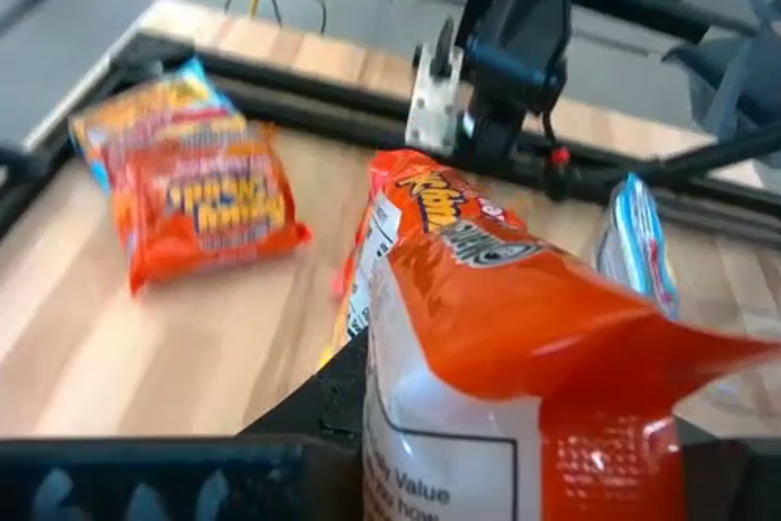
the orange-red Maruchan packet at pixel (202, 202) - width - 13 centimetres
camera range to the orange-red Maruchan packet at pixel (202, 202) - 38 centimetres
d(the orange-red Maruchan packet at pixel (202, 202), the orange spicy chicken packet at pixel (421, 197)) - 31 centimetres
